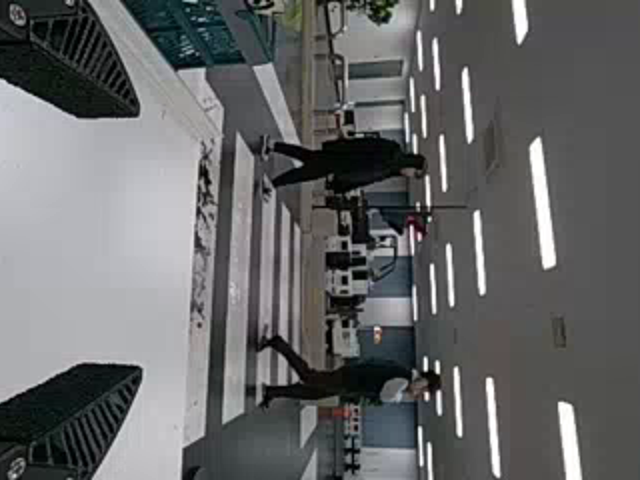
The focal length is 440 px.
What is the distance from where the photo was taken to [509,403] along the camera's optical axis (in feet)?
17.464

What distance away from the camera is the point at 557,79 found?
3.909 metres

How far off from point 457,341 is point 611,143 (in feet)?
19.321

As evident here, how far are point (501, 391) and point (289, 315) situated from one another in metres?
2.868

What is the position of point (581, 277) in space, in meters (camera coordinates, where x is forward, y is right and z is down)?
(3.528, 2.069, 0.294)

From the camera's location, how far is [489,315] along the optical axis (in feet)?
20.128

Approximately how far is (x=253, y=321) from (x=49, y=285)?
3.620m

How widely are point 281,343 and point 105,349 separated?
4.411 m

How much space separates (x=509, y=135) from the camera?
17.106 feet

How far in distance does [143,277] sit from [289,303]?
518.5 centimetres

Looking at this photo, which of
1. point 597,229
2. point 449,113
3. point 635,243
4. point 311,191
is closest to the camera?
point 635,243

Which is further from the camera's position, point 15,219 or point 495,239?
point 495,239

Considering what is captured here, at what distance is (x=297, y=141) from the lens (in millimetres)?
6550

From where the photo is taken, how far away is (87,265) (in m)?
0.444

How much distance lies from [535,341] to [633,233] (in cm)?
198.6

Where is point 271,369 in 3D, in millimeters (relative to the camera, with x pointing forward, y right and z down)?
(4563, -521, 1360)

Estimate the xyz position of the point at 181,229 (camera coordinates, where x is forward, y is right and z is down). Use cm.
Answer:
(66.8, -21.7, -1.7)

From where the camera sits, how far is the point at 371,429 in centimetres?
1387.7

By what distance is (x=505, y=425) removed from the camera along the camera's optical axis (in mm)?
5445

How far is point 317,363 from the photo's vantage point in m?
7.313

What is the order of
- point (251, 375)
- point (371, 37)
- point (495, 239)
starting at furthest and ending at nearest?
point (371, 37)
point (495, 239)
point (251, 375)

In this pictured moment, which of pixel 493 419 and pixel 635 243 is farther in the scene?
pixel 493 419

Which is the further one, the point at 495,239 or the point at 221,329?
the point at 495,239
